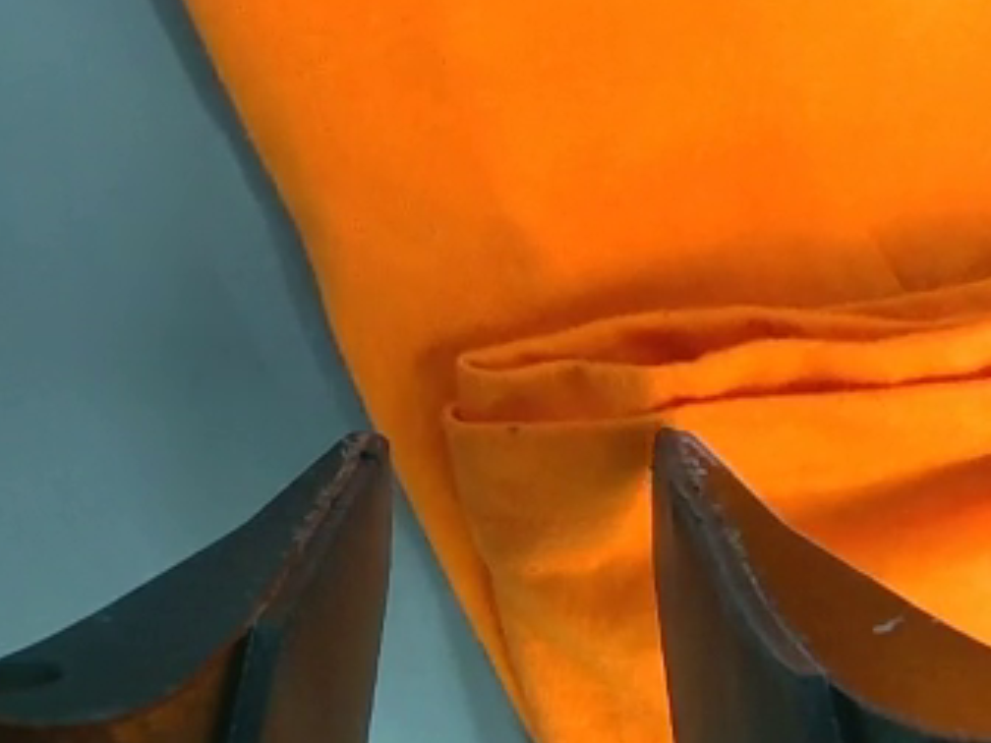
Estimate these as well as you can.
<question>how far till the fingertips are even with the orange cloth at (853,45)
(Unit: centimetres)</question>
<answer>The axial distance from the jaws to the orange cloth at (853,45) is 6.0 centimeters.</answer>
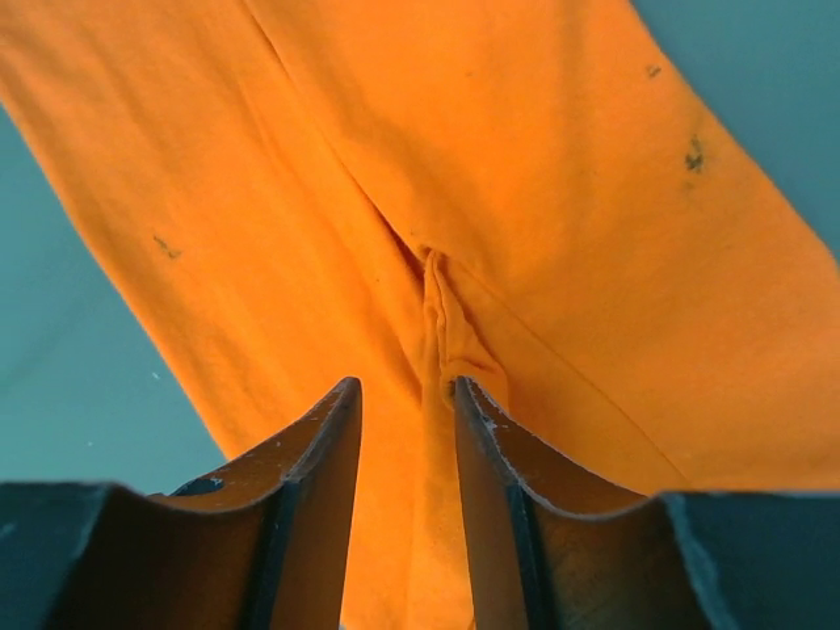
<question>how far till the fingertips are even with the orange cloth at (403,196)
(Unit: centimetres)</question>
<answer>The axial distance from the jaws to the orange cloth at (403,196) is 6.1 centimeters.</answer>
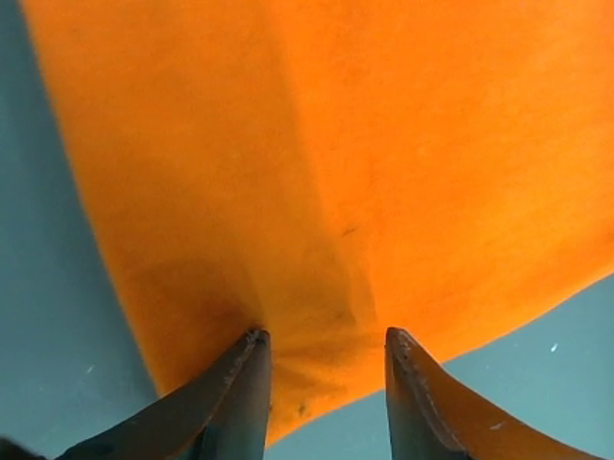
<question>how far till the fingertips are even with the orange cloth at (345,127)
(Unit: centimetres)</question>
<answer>The axial distance from the jaws to the orange cloth at (345,127) is 3.2 centimeters.</answer>
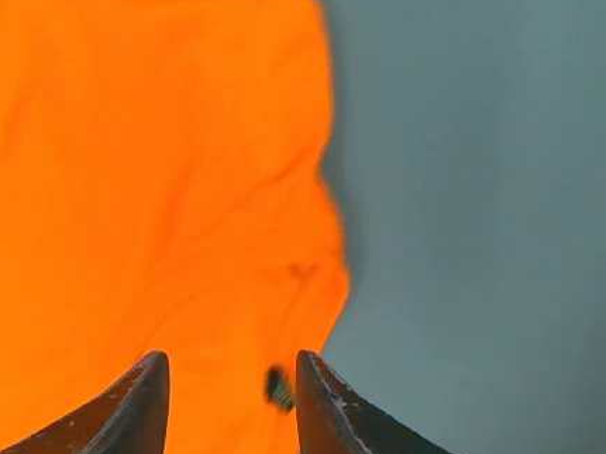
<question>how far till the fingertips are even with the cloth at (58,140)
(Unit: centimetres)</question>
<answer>The axial distance from the jaws to the cloth at (58,140) is 15.3 centimeters.</answer>
